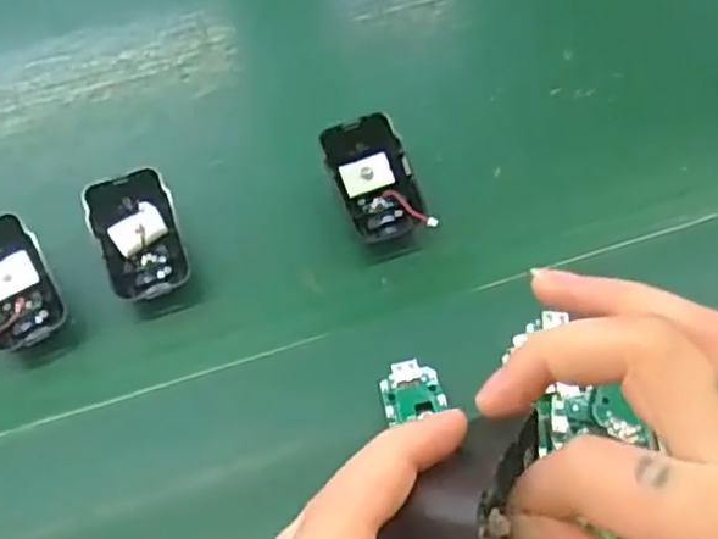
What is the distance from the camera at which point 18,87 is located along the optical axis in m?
0.533

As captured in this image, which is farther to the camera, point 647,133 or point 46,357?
point 647,133

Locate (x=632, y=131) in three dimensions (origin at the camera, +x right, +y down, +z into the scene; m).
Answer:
(0.167, -0.084, 0.497)

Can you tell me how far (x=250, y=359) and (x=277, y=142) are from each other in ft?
0.468

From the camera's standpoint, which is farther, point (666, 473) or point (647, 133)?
point (647, 133)

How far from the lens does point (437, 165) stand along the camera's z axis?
49.2cm

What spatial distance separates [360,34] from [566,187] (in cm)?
17.3

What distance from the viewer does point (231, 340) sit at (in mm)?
442

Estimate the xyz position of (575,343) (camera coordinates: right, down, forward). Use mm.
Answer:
(56, 19, 212)

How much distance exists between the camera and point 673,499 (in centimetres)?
18.7

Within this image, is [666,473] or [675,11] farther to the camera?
[675,11]

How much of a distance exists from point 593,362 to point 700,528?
0.047m

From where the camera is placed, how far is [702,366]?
0.200 metres

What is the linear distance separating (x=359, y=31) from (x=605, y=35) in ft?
0.529

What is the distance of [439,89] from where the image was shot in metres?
0.519

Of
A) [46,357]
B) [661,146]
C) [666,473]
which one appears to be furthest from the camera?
[661,146]

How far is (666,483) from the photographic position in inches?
7.45

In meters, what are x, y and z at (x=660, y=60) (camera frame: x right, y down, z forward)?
(0.192, -0.134, 0.521)

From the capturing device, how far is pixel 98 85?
1.747ft

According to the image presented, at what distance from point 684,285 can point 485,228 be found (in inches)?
4.39

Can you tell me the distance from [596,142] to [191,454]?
29.7 cm

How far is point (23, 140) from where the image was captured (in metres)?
0.510

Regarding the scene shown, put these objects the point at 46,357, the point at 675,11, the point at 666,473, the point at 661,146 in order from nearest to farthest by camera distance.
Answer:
the point at 666,473 → the point at 46,357 → the point at 661,146 → the point at 675,11
